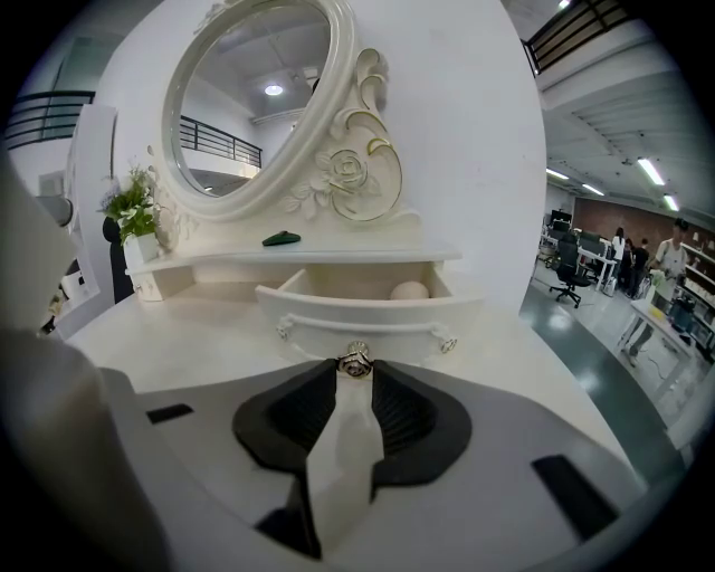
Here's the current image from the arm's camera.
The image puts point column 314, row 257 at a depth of 16.5 cm.
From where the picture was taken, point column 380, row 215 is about 26.3 cm away.
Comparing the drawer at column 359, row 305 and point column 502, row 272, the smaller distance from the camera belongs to the drawer at column 359, row 305.
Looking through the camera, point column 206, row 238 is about 31.0 cm away.
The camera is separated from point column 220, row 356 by 16.0 cm.
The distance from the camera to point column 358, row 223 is 27.4 cm.
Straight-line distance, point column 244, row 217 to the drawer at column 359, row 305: 31.1 cm.
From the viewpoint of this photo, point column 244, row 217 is 28.0 cm away.
